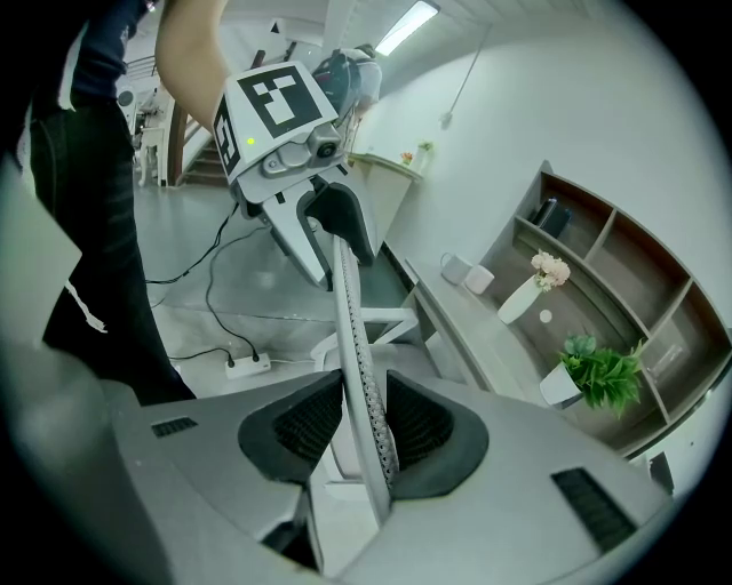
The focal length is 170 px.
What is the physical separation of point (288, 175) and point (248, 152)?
0.139ft

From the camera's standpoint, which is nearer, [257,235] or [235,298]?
[235,298]

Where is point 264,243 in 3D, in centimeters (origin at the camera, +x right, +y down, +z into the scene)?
(-73.0, -32.1, 110.7)

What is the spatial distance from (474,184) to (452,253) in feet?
1.491

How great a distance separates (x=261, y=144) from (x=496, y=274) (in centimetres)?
91.7

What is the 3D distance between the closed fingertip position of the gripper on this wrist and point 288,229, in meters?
0.126

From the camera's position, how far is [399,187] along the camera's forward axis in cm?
108.7

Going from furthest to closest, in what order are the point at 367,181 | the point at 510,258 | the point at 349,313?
the point at 367,181, the point at 510,258, the point at 349,313

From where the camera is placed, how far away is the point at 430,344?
935 mm

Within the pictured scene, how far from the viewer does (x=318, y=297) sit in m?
0.929

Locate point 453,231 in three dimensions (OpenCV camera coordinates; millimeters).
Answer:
(555, -370, 1012)

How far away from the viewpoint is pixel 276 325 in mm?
751

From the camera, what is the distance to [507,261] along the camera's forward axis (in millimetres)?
657

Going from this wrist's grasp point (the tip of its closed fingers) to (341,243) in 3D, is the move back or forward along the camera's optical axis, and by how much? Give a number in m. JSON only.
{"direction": "forward", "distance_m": 0.076}

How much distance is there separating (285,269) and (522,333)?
1.259m

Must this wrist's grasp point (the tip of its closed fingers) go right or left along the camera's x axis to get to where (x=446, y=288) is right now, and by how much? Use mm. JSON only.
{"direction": "right", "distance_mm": 285}

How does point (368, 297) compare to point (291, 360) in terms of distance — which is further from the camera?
point (368, 297)

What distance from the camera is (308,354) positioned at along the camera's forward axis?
0.947 meters

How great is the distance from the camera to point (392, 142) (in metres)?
1.565

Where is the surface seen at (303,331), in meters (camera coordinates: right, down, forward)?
(-0.320, 0.218, 0.827)

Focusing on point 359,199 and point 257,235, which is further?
point 257,235

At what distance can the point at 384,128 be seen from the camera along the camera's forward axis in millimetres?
1668

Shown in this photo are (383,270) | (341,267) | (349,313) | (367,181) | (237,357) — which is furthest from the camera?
(383,270)

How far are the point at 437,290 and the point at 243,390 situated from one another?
965 mm

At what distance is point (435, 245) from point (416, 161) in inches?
31.36

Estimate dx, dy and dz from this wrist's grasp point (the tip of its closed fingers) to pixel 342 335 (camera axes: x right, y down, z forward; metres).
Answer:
(-0.010, -0.021, 0.010)

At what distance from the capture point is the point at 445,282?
0.604 metres
